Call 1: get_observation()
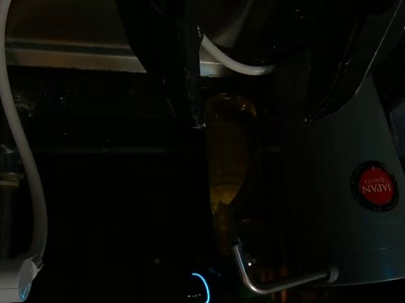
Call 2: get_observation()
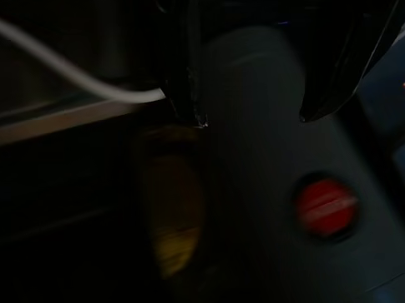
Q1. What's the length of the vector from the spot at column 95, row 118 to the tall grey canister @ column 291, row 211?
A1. 23.1 cm

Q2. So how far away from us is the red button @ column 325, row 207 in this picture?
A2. 20.6 cm

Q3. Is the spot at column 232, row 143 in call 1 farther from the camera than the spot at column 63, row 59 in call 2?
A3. yes

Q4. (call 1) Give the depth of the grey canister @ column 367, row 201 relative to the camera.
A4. 28.3 cm

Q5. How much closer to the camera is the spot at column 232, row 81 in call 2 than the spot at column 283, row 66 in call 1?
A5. 10.8 cm

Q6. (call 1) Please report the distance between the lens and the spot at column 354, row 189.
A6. 28.8 cm

